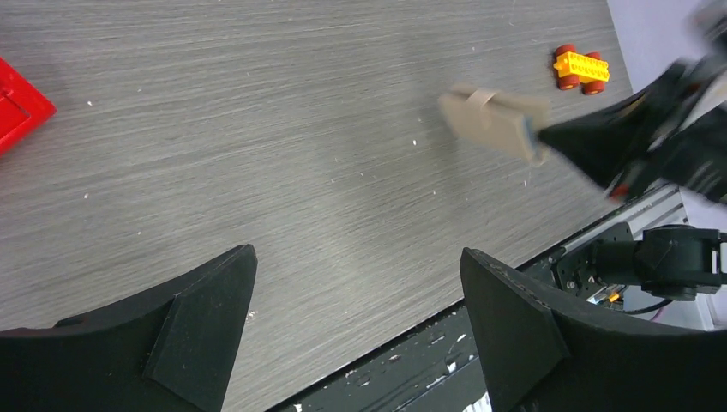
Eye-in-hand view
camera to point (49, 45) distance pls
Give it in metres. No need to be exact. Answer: 0.28 m
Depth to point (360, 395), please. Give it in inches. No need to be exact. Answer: 14 in
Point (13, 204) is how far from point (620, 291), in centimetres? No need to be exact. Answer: 74 cm
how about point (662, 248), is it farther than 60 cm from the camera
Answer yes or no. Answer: No
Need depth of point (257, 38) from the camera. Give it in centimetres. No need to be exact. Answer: 35 cm
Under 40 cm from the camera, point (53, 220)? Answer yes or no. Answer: Yes
